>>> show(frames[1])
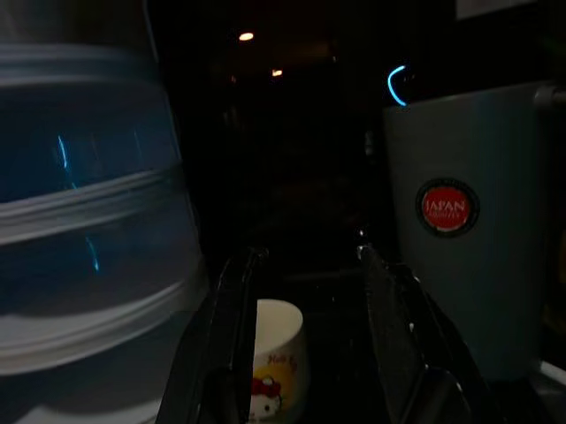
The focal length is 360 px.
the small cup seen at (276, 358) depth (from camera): 29.5 cm
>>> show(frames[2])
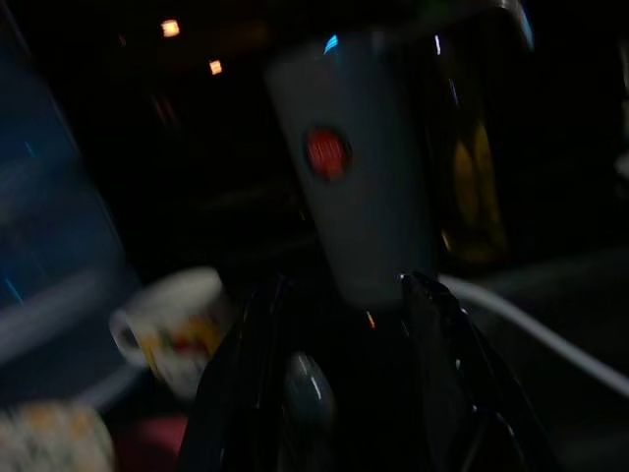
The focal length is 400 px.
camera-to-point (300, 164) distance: 36.5 cm
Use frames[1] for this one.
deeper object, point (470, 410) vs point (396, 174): Point (396, 174)
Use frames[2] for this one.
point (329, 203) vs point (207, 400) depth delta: 29.8 cm
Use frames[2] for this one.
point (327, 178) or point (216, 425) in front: Point (216, 425)
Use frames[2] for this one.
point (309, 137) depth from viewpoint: 34.7 cm
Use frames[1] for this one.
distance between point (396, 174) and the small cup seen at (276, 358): 18.9 cm
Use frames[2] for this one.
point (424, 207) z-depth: 39.1 cm
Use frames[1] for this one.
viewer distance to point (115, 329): 33.6 cm
